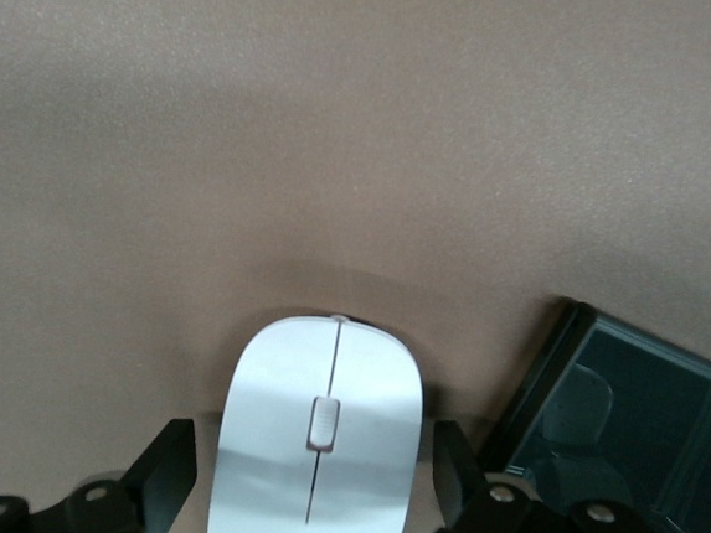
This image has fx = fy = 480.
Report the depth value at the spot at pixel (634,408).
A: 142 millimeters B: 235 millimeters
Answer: A
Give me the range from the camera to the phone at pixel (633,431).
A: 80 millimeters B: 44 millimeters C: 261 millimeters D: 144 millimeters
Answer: D
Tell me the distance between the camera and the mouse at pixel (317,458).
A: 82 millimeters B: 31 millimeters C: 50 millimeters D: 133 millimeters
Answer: D
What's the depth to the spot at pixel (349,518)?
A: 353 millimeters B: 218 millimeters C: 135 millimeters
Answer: C
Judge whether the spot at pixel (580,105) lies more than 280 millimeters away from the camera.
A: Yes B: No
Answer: B
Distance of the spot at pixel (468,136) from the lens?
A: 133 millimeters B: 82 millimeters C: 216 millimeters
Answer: A
